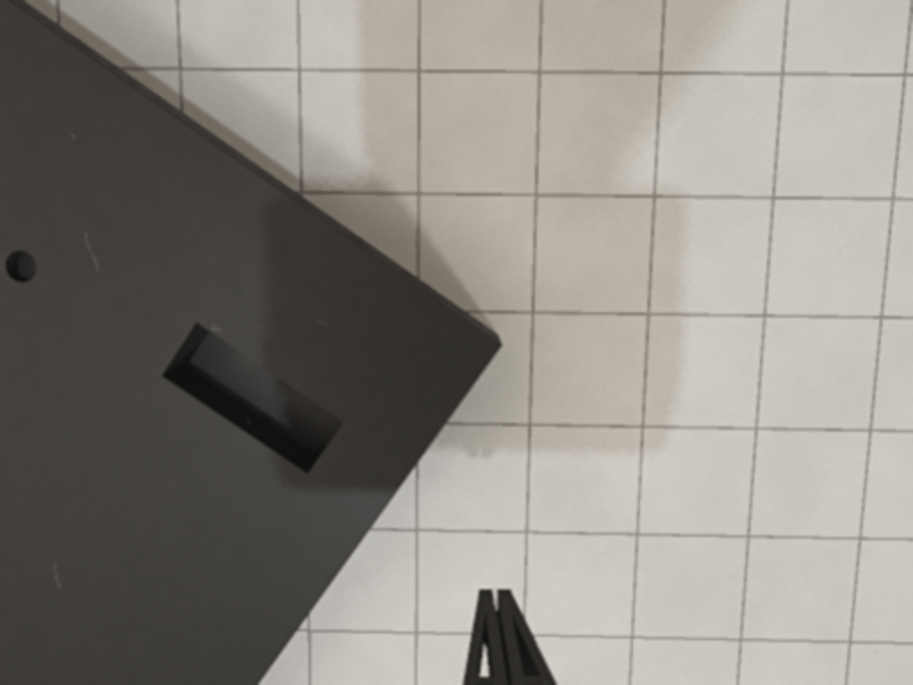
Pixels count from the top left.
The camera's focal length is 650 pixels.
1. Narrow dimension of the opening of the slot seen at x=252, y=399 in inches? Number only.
0.7
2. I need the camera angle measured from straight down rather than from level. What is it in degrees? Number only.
7
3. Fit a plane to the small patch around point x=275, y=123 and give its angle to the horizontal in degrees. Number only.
0
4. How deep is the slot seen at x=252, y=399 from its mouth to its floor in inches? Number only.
0.6
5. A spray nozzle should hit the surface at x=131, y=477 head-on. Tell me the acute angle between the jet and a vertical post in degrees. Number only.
0
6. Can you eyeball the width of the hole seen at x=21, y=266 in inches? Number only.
0.3
